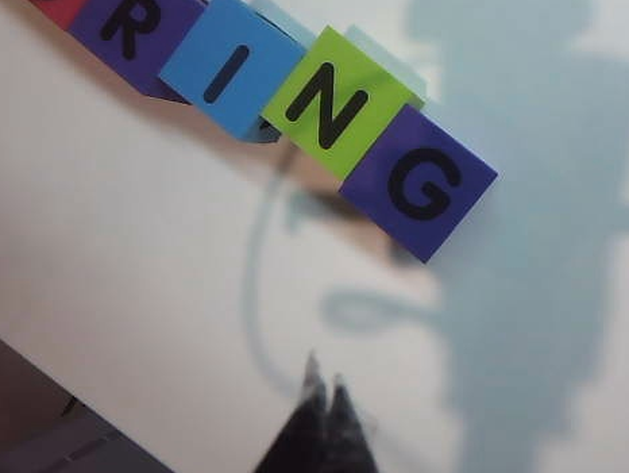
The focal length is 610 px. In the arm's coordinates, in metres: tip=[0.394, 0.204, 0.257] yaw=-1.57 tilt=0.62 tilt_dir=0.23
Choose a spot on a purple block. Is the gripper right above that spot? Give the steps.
Purple block: at (417, 183)
Spot straight below the gripper: (439, 255)
Error right in the image ≈ -0.006 m
Error up in the image ≈ 0.036 m
Image right, in the arm's axes = (cos(yaw), sin(yaw)) = (cos(-1.57), sin(-1.57)) = (0.001, -1.000)
Image up, in the arm's axes = (-sin(yaw), cos(yaw)) = (1.000, 0.001)
Move = error right × image right + error up × image up = -0.006 × (0.001, -1.000) + 0.036 × (1.000, 0.001) = (0.036, 0.006) m
New position = tip + move = (0.394, 0.204) + (0.036, 0.006) = (0.430, 0.210) m
Length of the move = √(0.036² + 0.006²) = 0.036 m
Lined up (within 0.02 m)? 0.036 ≥ 0.02, so no
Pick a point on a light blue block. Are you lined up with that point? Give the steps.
Light blue block: at (234, 58)
Spot straight below the gripper: (439, 255)
Error right in the image ≈ -0.090 m
Error up in the image ≈ 0.090 m
Image right, in the arm's axes = (cos(yaw), sin(yaw)) = (cos(-1.57), sin(-1.57)) = (0.001, -1.000)
Image up, in the arm's axes = (-sin(yaw), cos(yaw)) = (1.000, 0.001)
Move = error right × image right + error up × image up = -0.090 × (0.001, -1.000) + 0.090 × (1.000, 0.001) = (0.090, 0.090) m
New position = tip + move = (0.394, 0.204) + (0.090, 0.090) = (0.484, 0.294) m
Length of the move = √(0.090² + 0.090²) = 0.127 m
Lined up (within 0.02 m)? 0.127 ≥ 0.02, so no
